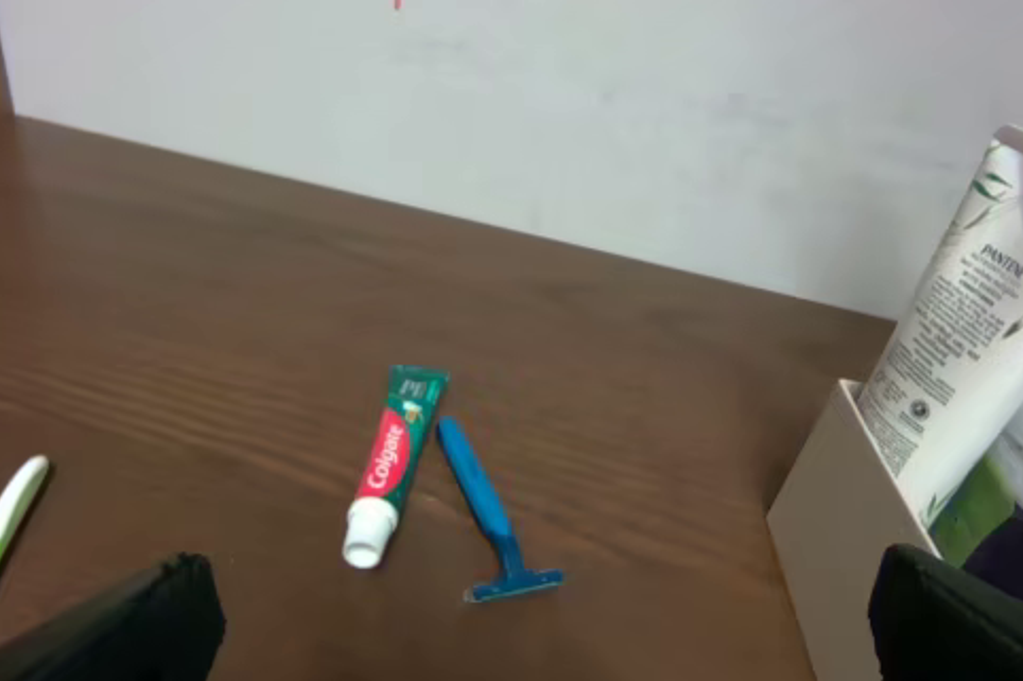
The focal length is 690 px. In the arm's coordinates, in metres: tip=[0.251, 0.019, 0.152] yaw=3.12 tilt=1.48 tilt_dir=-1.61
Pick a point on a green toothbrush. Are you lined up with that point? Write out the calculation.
Green toothbrush: pixel (11, 505)
Spot straight below the gripper: below the picture
Error right in the picture ≈ -0.179 m
Error up in the picture ≈ 0.134 m
Picture right, in the arm's axes = (cos(yaw), sin(yaw)) = (cos(3.12), sin(3.12)) = (-1.000, 0.022)
Picture up, in the arm's axes = (-sin(yaw), cos(yaw)) = (-0.022, -1.000)
Move = error right × picture right + error up × picture up = -0.179 × (-1.000, 0.022) + 0.134 × (-0.022, -1.000) = (0.176, -0.138) m
New position = tip + move = (0.251, 0.019) + (0.176, -0.138) = (0.427, -0.119) m
Distance to move = √(0.176² + (-0.138)²) = 0.224 m
Lined up (within 0.02 m)? 0.224 ≥ 0.02, so no
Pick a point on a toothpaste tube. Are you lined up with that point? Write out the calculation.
Toothpaste tube: pixel (419, 382)
Spot straight below the gripper: below the picture
Error right in the picture ≈ -0.032 m
Error up in the picture ≈ 0.254 m
Picture right, in the arm's axes = (cos(yaw), sin(yaw)) = (cos(3.12), sin(3.12)) = (-1.000, 0.022)
Picture up, in the arm's axes = (-sin(yaw), cos(yaw)) = (-0.022, -1.000)
Move = error right × picture right + error up × picture up = -0.032 × (-1.000, 0.022) + 0.254 × (-0.022, -1.000) = (0.026, -0.255) m
New position = tip + move = (0.251, 0.019) + (0.026, -0.255) = (0.277, -0.236) m
Distance to move = √(0.026² + (-0.255)²) = 0.256 m
Lined up (within 0.02 m)? 0.256 ≥ 0.02, so no
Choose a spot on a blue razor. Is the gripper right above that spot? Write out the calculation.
Blue razor: pixel (521, 580)
Spot straight below the gripper: below the picture
Error right in the picture ≈ 0.030 m
Error up in the picture ≈ 0.133 m
Picture right, in the arm's axes = (cos(yaw), sin(yaw)) = (cos(3.12), sin(3.12)) = (-1.000, 0.022)
Picture up, in the arm's axes = (-sin(yaw), cos(yaw)) = (-0.022, -1.000)
Move = error right × picture right + error up × picture up = 0.030 × (-1.000, 0.022) + 0.133 × (-0.022, -1.000) = (-0.033, -0.132) m
New position = tip + move = (0.251, 0.019) + (-0.033, -0.132) = (0.218, -0.113) m
Distance to move = √((-0.033)² + (-0.132)²) = 0.136 m
Lined up (within 0.02 m)? 0.136 ≥ 0.02, so no
